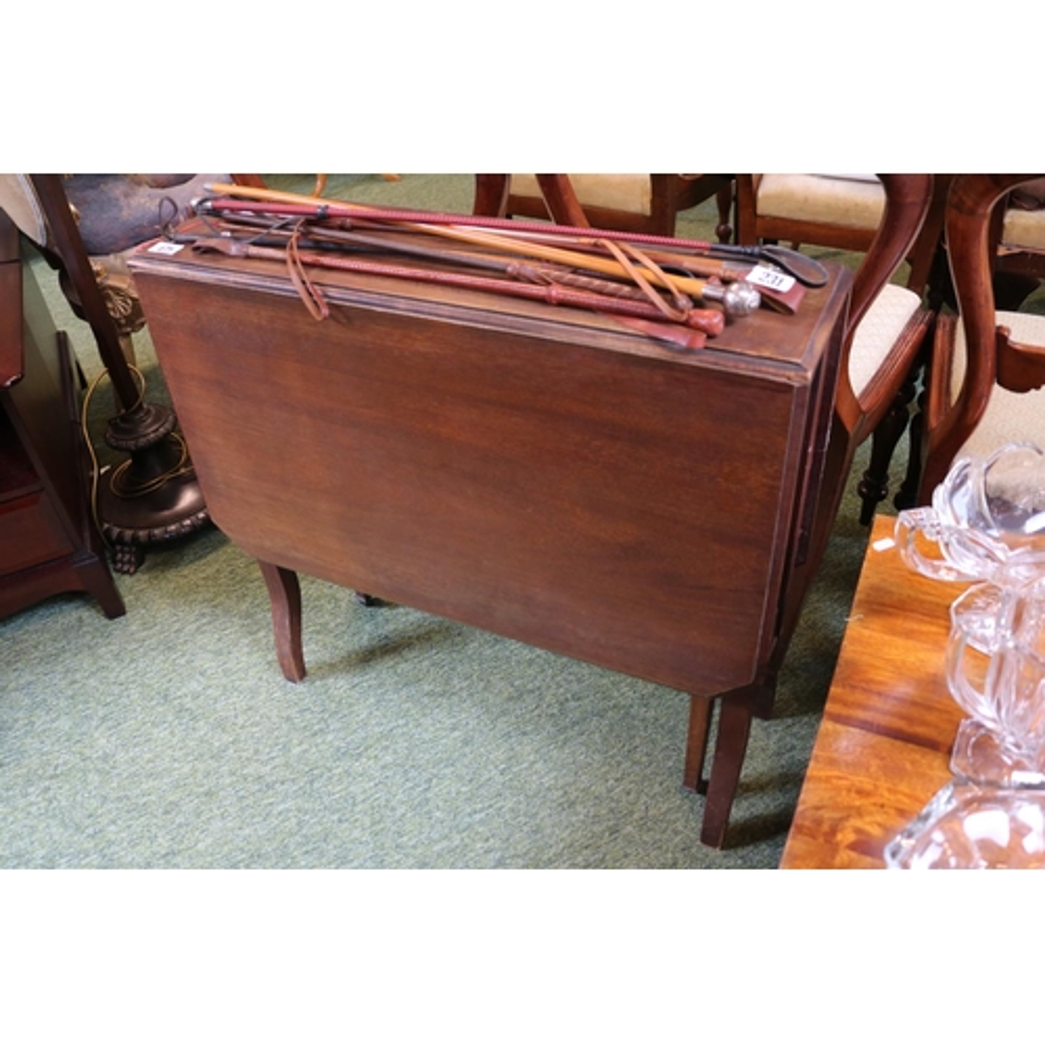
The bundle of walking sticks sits five feet from the camera.
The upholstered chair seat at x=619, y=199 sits nine feet from the camera.
